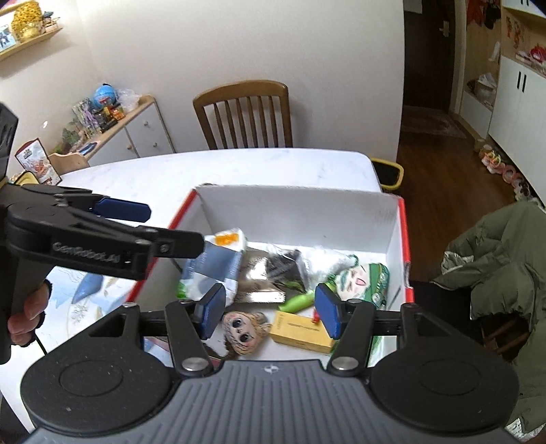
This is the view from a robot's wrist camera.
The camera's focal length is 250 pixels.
For this image, is the point at (174, 377) less than 8 cm away from the camera?
=> yes
For this image, is the point at (301, 301) less than 16 cm away from the camera?
=> no
For this image, is the point at (72, 253) less than 4 cm away from the camera?
=> no
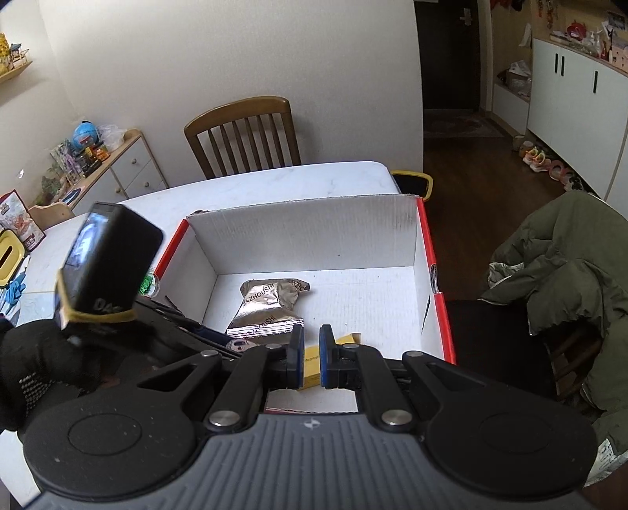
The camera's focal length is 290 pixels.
For this image, is the point at (491, 364) less than 32 cm away from the camera?
=> no
For this image, is the point at (476, 134) less than 440 cm away from the camera?
=> yes
For this image, is the point at (457, 221) less than 70 cm away from the camera?
=> no
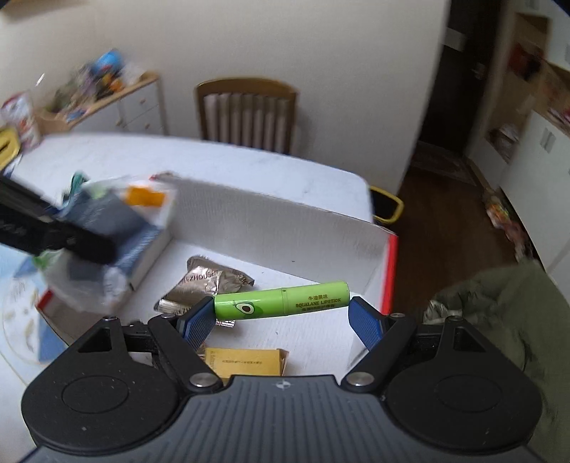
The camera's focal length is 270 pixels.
For this image, is the point at (197, 28) less than 58 cm away from the camera?
=> no
For this image, is the point at (411, 191) less than 90 cm away from the camera?
=> no
For this image, is the point at (219, 75) less than 200 cm away from the camera?
=> yes
